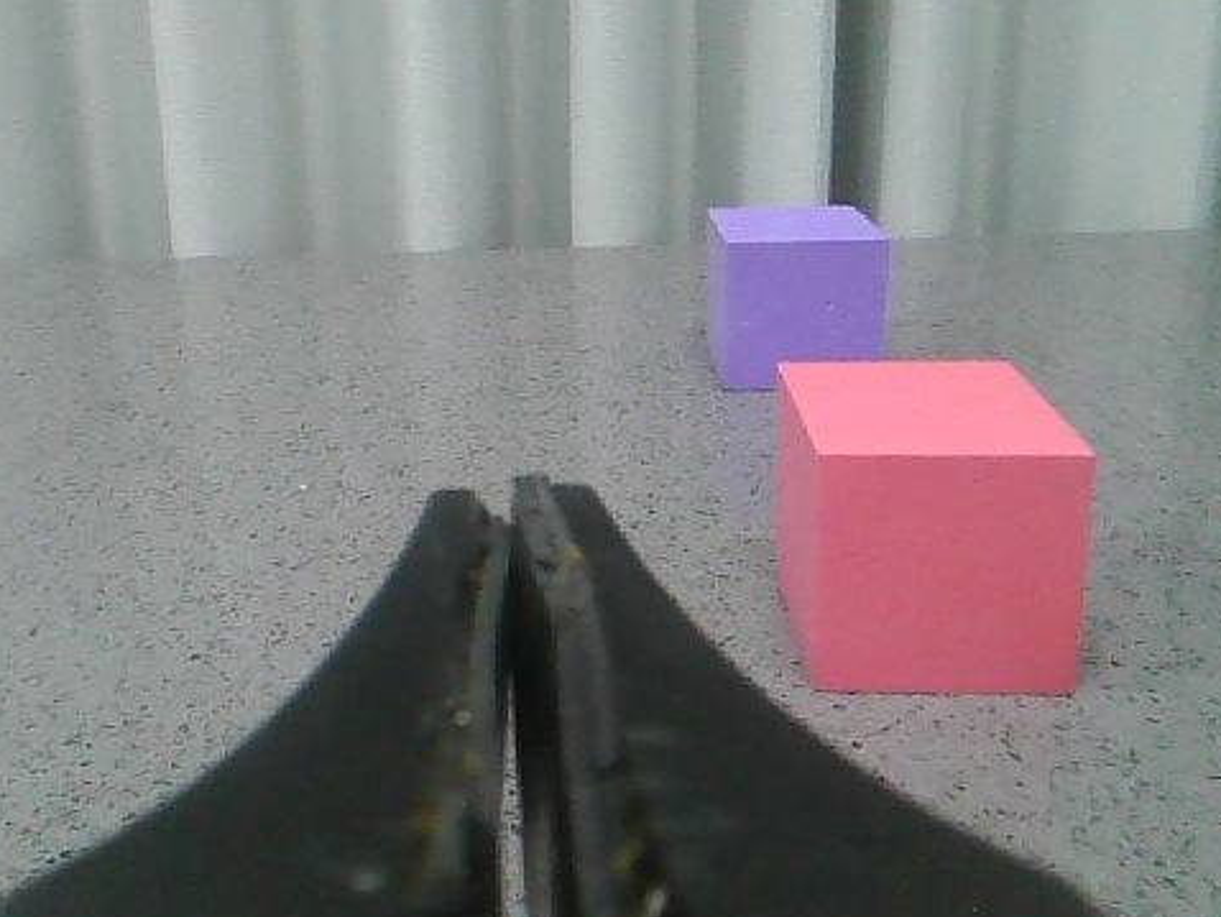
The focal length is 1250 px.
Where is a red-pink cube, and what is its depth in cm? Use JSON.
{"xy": [931, 481], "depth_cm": 27.8}
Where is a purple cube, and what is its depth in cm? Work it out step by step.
Position in the image: (795, 272)
Edges: (711, 298), (888, 294)
Apparent size = sqrt((888 - 711)^2 + (298 - 294)^2) = 177 px
Real size ≈ 6.6 cm
Depth = focal length * real size / apparent size = 1250 * 6.6 / 177 = 46.6 cm
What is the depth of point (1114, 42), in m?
0.694
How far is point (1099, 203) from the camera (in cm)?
72.0
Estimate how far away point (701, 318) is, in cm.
57.6
